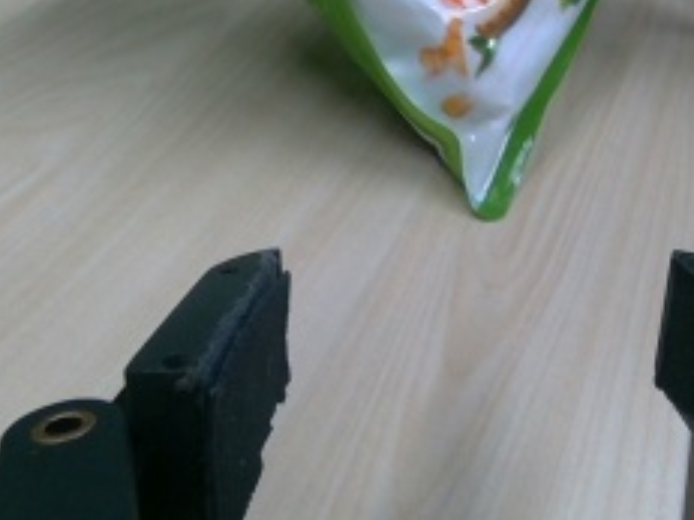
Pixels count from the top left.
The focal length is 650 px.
the spot at pixel column 497, row 253 z distance from camera = 22.1 centimeters.
Euclidean the spot at pixel column 497, row 253–the spot at pixel column 524, row 266 = 1.0 centimeters.
the spot at pixel column 350, row 338 → the spot at pixel column 196, row 7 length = 20.1 centimeters.
distance from camera to the spot at pixel column 205, row 133 = 25.6 centimeters.
Euclidean the spot at pixel column 7, row 395–the spot at pixel column 205, row 133 = 11.8 centimeters.
